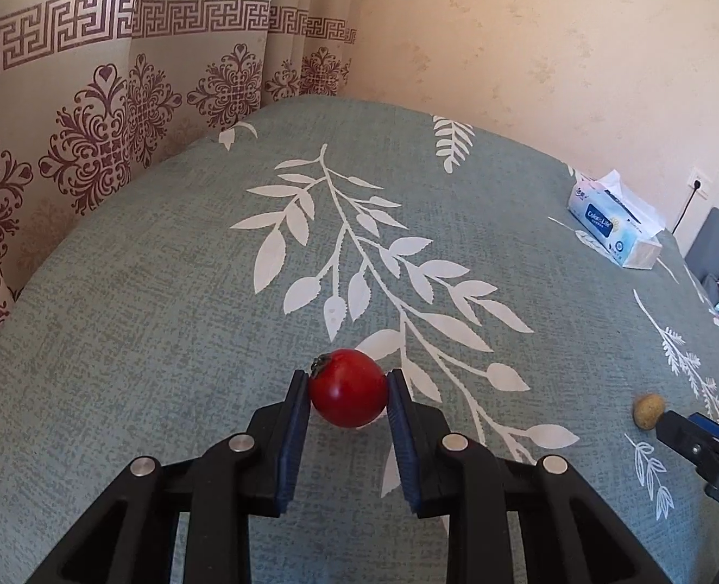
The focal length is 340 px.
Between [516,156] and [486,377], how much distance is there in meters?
0.393

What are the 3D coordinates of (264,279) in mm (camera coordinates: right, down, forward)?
(-53, -7, 182)

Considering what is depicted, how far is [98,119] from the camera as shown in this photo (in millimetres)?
170

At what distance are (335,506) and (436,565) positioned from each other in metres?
0.048

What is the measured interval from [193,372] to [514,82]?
45.58 inches

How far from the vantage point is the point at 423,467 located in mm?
70

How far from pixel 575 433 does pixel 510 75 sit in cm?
108.9

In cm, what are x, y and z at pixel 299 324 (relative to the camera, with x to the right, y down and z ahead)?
(-3.1, 1.7, 17.0)

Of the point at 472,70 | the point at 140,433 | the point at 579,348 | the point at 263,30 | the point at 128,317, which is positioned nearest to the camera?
the point at 140,433

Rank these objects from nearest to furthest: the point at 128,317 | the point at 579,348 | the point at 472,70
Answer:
the point at 128,317, the point at 579,348, the point at 472,70

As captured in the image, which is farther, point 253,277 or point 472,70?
point 472,70

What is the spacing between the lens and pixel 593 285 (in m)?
0.258

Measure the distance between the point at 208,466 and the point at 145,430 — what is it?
0.070m

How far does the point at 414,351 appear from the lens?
0.570ft

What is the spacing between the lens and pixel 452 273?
22.7 cm

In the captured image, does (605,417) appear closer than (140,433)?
No

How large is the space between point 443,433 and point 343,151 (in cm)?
32.4

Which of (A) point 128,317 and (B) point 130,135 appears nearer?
(A) point 128,317

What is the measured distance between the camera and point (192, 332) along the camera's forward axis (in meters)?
0.145

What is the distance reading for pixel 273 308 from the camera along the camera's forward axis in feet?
0.562

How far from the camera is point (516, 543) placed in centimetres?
10.7

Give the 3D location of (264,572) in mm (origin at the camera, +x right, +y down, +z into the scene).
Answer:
(-32, 98, 82)

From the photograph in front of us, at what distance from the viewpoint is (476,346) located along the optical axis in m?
0.184
